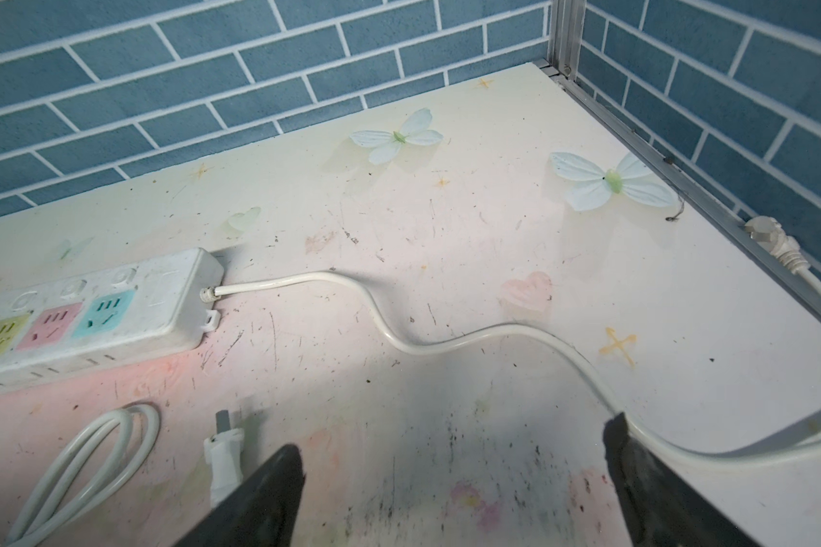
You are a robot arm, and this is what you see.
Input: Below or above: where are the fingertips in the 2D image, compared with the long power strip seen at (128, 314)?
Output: below
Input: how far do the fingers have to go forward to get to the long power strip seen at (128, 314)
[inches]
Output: 5.4 inches
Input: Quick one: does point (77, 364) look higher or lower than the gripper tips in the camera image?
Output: higher
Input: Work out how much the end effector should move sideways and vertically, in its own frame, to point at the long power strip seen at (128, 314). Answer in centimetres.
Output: 24.2 centimetres left / 4.9 centimetres down
